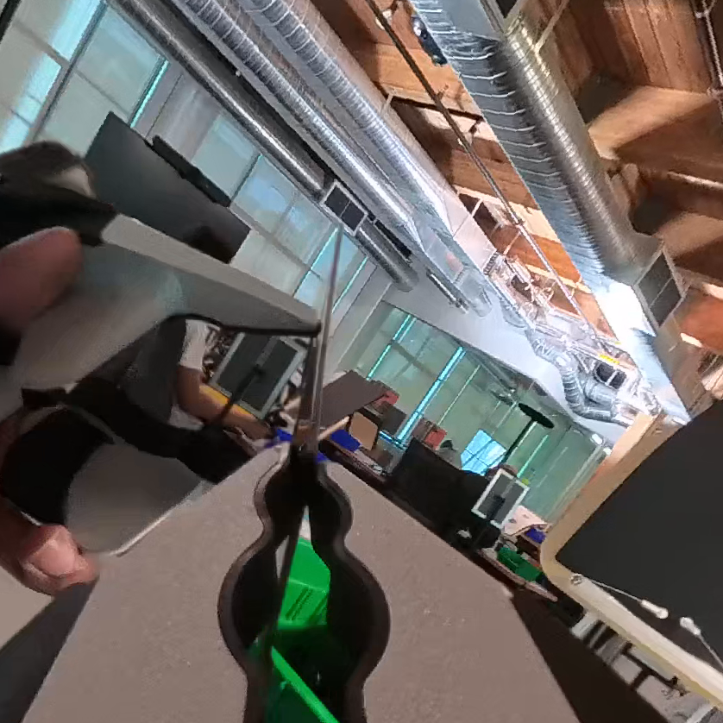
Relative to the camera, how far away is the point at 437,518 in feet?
14.000

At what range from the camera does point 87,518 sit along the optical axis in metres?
0.190

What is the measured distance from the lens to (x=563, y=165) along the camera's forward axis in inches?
158.55

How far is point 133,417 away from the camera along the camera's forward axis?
233 millimetres

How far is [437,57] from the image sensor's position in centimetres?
410.0
